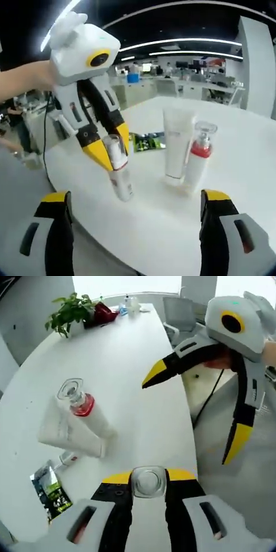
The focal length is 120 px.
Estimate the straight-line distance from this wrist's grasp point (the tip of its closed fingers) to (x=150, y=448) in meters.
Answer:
0.146

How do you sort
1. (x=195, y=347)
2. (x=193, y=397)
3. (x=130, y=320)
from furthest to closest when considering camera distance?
1. (x=193, y=397)
2. (x=130, y=320)
3. (x=195, y=347)

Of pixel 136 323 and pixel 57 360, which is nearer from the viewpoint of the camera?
pixel 57 360

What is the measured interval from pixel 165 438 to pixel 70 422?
0.206 m

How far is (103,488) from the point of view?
71 millimetres

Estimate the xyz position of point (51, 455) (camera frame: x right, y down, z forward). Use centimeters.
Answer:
(-24.6, 11.6, 26.6)

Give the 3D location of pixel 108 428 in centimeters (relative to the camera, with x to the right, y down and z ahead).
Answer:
(-6.6, 3.3, 26.6)

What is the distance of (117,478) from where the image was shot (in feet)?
0.282

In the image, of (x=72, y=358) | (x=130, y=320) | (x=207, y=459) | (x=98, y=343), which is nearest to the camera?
(x=207, y=459)

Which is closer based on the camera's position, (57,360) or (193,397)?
(57,360)

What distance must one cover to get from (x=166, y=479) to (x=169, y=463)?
0.175 m

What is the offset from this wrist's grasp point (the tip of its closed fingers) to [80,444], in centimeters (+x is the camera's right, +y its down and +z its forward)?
(-8.9, -0.3, 4.4)

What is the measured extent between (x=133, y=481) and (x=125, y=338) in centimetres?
61.2

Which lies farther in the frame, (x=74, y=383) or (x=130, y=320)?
(x=130, y=320)

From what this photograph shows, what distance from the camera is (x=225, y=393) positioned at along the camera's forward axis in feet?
0.675

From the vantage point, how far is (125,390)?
0.353m

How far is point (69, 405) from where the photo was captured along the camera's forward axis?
0.154 meters

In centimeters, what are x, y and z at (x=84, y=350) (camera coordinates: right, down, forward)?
(-26.5, -31.0, 50.4)

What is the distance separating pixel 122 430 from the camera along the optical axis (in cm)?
29.1

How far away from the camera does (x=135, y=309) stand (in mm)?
759

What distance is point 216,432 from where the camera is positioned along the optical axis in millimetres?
230

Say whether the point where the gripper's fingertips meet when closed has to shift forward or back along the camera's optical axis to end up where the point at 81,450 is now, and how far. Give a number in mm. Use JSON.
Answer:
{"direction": "forward", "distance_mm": 50}

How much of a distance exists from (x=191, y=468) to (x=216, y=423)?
0.114 metres

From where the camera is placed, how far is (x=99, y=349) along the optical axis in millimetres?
492

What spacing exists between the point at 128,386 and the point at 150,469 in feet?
0.983

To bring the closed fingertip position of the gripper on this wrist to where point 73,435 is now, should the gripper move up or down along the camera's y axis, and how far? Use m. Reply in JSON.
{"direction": "up", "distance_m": 0.020}

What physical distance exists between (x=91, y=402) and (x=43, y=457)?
0.877ft
